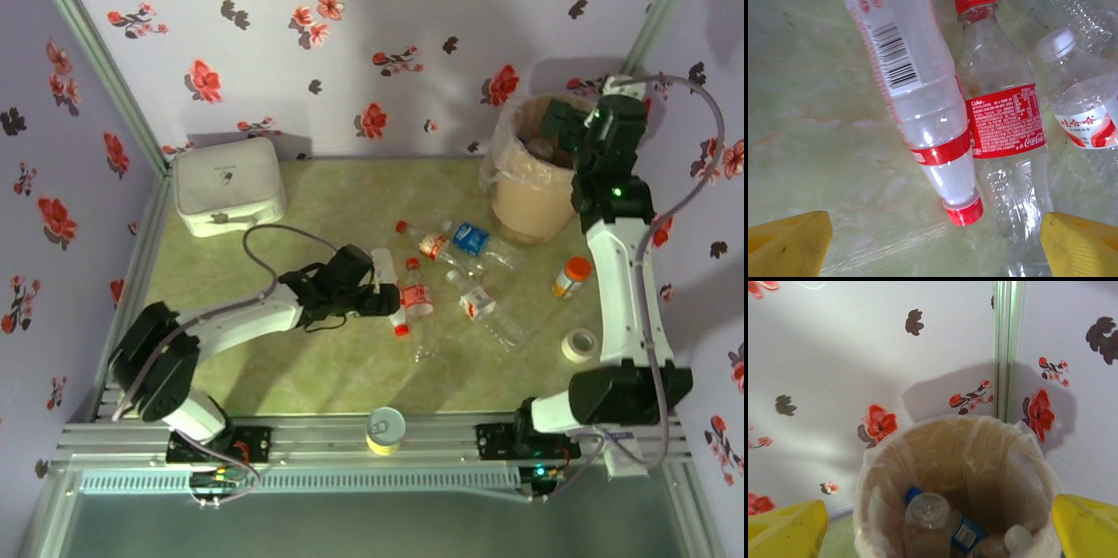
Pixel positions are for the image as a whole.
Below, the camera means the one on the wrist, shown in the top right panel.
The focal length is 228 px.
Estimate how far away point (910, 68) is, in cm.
13.1
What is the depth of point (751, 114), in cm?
14.2
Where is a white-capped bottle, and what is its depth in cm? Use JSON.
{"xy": [1083, 110], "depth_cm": 21.6}
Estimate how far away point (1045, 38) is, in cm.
21.5
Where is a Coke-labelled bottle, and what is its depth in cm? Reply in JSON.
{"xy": [1005, 124], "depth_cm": 15.6}
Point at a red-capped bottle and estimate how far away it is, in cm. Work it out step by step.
Pixel: (927, 114)
Edge pixels: (893, 118), (959, 90)
Span in the image = √((959 − 893)² + (118 − 90)²) = 72 px
Actual span ≈ 4.6 cm
Distance from the camera = focal length × actual span / span in the image = 228 × 4.6 / 72 = 14.6 cm
